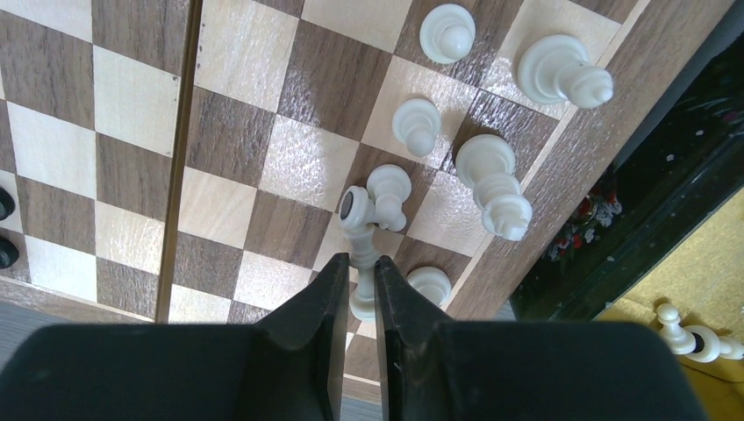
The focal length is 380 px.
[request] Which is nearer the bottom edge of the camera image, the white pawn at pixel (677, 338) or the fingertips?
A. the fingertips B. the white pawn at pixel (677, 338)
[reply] B
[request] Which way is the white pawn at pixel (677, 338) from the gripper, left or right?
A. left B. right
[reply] B
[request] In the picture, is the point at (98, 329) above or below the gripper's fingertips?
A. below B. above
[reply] A
